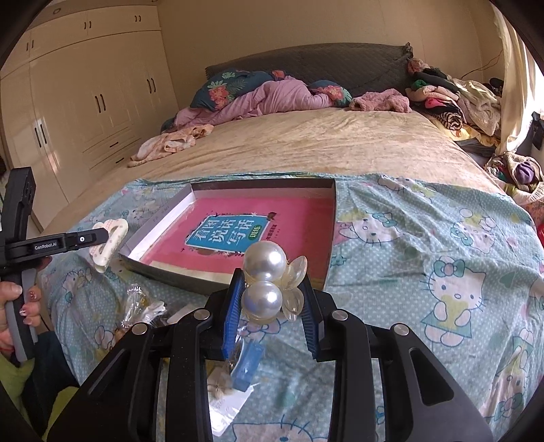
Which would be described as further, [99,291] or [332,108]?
[332,108]

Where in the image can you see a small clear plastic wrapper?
[139,306]

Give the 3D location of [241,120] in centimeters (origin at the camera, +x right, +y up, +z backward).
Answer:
(-19.7, 70.4, -130.4)

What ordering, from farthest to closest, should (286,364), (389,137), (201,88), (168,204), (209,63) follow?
(209,63) > (201,88) > (389,137) > (168,204) > (286,364)

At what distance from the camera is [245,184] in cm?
39.3

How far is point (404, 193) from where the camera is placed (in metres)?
0.320

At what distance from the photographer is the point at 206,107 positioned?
126.1 centimetres

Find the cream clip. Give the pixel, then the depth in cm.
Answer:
(111, 243), 18.8 cm

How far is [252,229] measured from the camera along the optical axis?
1.027 feet

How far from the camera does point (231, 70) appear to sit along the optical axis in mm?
1328

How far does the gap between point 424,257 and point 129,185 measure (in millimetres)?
807

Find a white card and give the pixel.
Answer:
(227, 406)

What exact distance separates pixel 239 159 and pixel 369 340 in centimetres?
59.9

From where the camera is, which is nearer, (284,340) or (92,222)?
(284,340)

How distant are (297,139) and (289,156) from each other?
169mm

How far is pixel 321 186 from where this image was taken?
347 millimetres

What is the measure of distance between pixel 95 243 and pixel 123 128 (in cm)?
246.5

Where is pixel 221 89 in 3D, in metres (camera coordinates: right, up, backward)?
(-0.339, 0.930, -1.209)

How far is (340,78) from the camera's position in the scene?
146.5 cm

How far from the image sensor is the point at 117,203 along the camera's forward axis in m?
0.535
